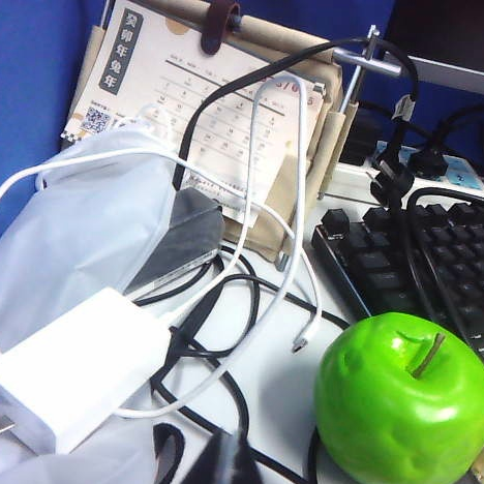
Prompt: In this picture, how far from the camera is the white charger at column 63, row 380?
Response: Roughly 19.4 centimeters.

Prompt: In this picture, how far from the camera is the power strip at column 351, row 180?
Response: Roughly 45.6 centimeters.

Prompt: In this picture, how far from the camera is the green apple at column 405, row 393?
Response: Roughly 19.7 centimeters.

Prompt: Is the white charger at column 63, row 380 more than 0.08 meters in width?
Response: No

